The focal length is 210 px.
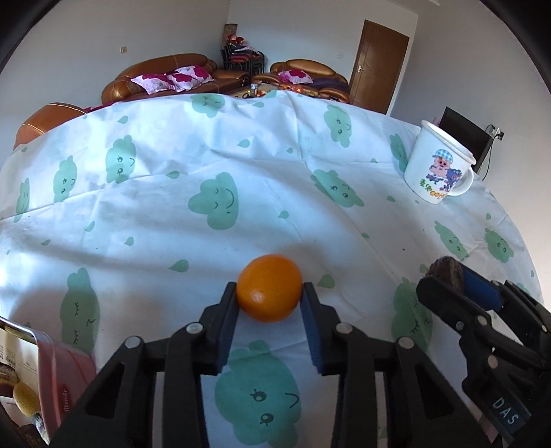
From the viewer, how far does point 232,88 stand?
237.2 centimetres

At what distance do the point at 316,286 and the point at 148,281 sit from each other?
0.11 metres

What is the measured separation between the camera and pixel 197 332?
7.3 centimetres

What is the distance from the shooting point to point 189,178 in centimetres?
19.5

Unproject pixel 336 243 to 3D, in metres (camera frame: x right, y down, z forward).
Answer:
(0.052, 0.006, 0.156)

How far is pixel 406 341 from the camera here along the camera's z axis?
0.207ft

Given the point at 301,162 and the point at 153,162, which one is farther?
the point at 301,162

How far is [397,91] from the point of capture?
9.002 feet

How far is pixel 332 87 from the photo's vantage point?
2.61 metres

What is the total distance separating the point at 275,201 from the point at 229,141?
10.3 cm

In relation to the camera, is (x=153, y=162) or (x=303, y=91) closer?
(x=153, y=162)

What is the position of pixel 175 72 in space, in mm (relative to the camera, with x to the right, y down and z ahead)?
(-1179, -2055, 1858)

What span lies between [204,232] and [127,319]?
85 mm

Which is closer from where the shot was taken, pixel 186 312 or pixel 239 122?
pixel 186 312

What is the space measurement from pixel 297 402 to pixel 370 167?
11.17 inches

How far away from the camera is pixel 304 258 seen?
151mm

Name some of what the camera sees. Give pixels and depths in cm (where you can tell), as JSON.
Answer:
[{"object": "open pink tin", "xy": [52, 372]}, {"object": "brown fruit", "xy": [444, 269], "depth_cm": 9.3}, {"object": "orange", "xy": [269, 272], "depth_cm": 10.6}, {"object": "cloud-print tablecloth", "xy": [207, 172], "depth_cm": 20.0}]

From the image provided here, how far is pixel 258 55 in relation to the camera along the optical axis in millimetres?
2813
